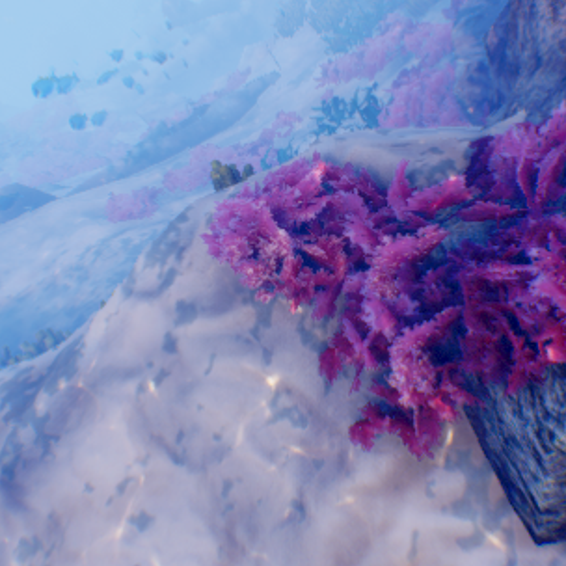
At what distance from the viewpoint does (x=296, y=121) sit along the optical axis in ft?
54.1

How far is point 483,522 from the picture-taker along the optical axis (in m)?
4.43

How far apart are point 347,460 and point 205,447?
120 cm

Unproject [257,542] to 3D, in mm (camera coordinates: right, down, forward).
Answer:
(-185, 1964, 4926)

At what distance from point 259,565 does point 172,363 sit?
69.7 inches

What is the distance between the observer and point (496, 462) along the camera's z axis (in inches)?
174

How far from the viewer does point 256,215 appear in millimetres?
4966

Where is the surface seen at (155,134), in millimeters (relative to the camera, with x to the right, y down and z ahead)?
(-4104, -4866, 18898)

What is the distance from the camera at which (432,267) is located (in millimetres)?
4778

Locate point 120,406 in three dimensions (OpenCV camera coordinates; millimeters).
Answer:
(-1465, 1075, 5633)

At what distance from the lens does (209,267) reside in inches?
223

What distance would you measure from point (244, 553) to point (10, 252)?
44.3 ft

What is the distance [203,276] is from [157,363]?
888mm

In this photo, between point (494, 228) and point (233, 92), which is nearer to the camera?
point (494, 228)

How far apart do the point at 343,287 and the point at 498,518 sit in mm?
1958

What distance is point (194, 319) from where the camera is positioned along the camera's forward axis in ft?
18.3

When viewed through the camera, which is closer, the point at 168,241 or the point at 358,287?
the point at 358,287

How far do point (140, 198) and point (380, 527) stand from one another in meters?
12.4

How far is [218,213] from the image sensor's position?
4.93m

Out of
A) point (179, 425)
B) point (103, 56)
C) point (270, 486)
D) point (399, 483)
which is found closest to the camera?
point (399, 483)

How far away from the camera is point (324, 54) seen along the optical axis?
20037mm

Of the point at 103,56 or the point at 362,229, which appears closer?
the point at 362,229

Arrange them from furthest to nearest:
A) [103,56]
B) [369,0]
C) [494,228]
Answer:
1. [103,56]
2. [369,0]
3. [494,228]
